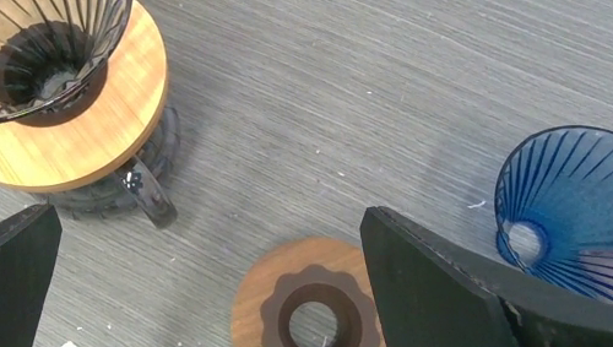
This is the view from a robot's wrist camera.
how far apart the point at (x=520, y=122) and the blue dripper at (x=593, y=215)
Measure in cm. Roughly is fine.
About 9 centimeters
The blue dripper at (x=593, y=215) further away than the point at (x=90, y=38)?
Yes
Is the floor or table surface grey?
Yes, it's grey.
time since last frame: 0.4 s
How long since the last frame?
0.4 s
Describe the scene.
Coffee dripper parts sit on a grey, streaked surface. At the upper left, a grey ribbed dripper rests in a round wooden holder on top of a glass vessel, while a blue ribbed dripper is on the right. A second wooden holder with a dark centre lies at the bottom, between two dark gripper fingers.
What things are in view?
A grey ribbed dripper on a wooden ring over a glass vessel with a handle, a blue ribbed dripper, another wooden ring with a dark scalloped centre, and two dark gripper fingers.
